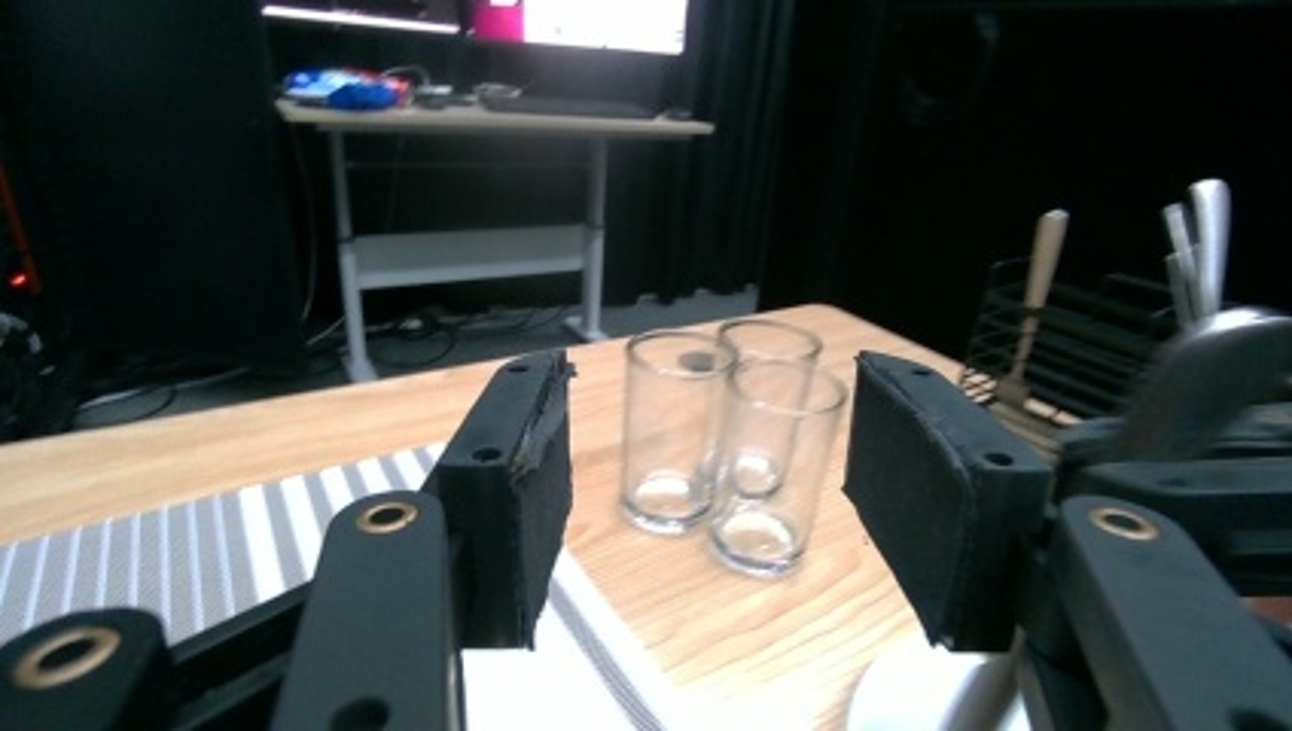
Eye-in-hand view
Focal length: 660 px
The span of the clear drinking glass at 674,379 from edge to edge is 5 centimeters.
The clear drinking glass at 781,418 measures 5 centimeters across.
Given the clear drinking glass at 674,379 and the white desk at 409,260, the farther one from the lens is the white desk.
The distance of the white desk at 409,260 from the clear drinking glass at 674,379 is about 169 centimeters.
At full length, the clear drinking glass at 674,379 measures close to 12 centimeters.
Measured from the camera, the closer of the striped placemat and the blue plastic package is the striped placemat.
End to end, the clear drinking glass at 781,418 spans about 12 centimeters.
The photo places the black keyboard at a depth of 160 centimeters.
